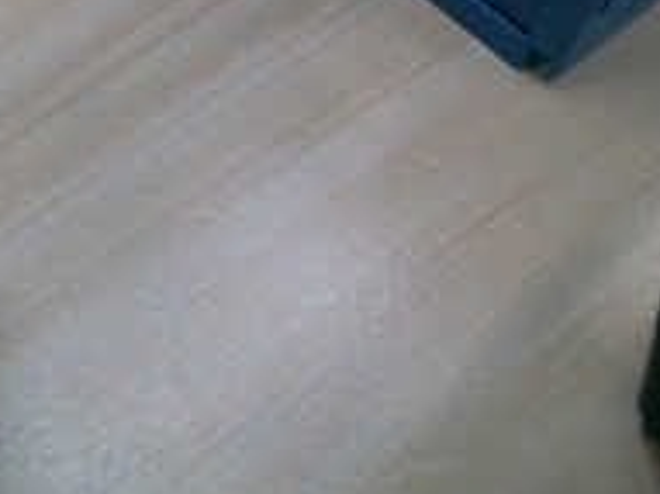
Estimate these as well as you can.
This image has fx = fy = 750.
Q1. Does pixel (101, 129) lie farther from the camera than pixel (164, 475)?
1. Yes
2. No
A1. 1

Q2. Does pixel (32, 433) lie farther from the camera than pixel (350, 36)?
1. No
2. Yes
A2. 1

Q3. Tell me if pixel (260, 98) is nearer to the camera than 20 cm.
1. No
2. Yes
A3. 2

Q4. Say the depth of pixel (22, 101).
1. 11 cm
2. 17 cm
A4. 1

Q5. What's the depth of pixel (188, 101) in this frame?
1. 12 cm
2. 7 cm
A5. 1

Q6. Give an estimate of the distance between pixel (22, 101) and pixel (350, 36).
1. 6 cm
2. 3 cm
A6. 1

